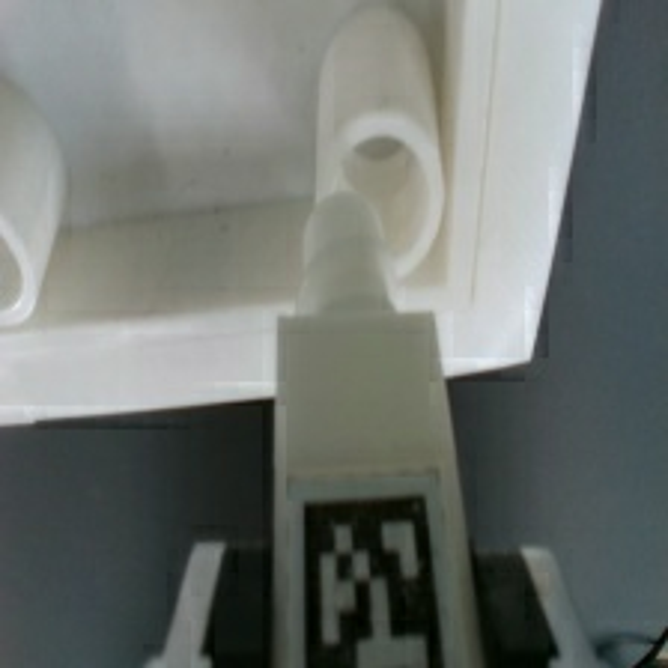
1. Looking at this photo, is point 430,228 or point 76,320 farther from where the picture was taken?
Point 76,320.
2. Tell me how far into the scene point 22,565 sits, measured from the camera.
About 29.4 cm.
3. depth of point 28,296
About 14.1 cm.
4. Need the camera-distance difference: point 597,597 minus point 600,389.
About 9.9 cm.
5. Between point 430,228 and point 639,246, how far is it?
About 9.3 cm.
6. Looking at this photo, what's the depth of point 639,246?
About 16.9 cm.
